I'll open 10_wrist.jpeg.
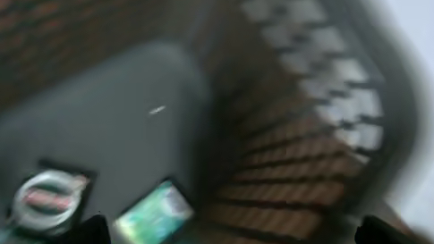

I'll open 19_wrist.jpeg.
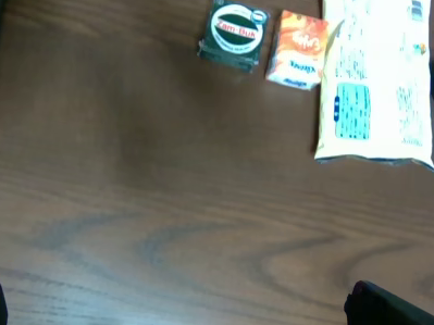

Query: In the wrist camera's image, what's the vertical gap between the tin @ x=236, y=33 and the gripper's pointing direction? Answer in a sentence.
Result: Viewed through the wrist-mounted camera, the tin @ x=236, y=33 is displaced vertically from the gripper's boresight by 47 mm up.
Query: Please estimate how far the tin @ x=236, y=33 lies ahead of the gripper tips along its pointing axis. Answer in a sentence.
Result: Only counting the approach direction, the tin @ x=236, y=33 is forward of the fingertip plane by 323 mm.
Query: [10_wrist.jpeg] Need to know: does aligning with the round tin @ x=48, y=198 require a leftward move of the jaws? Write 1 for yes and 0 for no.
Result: 1
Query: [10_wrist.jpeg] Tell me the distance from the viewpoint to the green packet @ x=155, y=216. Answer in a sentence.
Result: As far as I can tell, the green packet @ x=155, y=216 is 371 mm from the camera.
